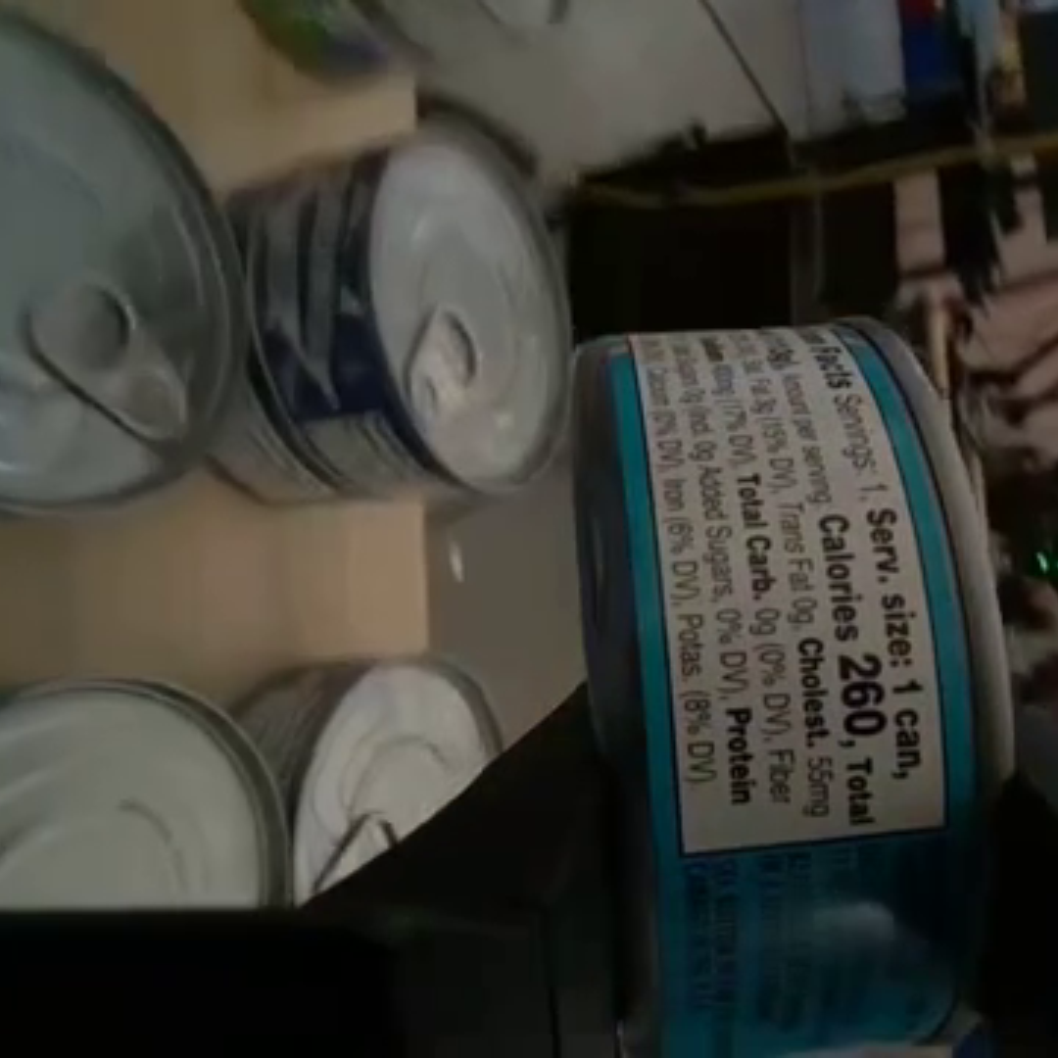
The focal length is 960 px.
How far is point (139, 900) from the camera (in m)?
0.172
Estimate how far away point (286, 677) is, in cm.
24.5
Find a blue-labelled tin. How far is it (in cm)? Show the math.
Position in the image: (407, 386)
Opposite edges: (382, 153), (396, 494)
Span in pixels = √((396 − 382)² + (494 − 153)²) = 341 px
True span ≈ 7.5 cm
Distance from the camera = focal length × true span ÷ span in pixels = 960 × 7.5 ÷ 341 = 21.1 cm
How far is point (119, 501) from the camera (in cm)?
17.4
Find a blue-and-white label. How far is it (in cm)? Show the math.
Position in the image: (809, 747)
Opposite edges: (644, 700), (969, 677)
Span in pixels = √((969 − 644)² + (700 − 677)²) = 326 px
True span ≈ 2.7 cm
Distance from the camera = focal length × true span ÷ span in pixels = 960 × 2.7 ÷ 326 = 8.0 cm
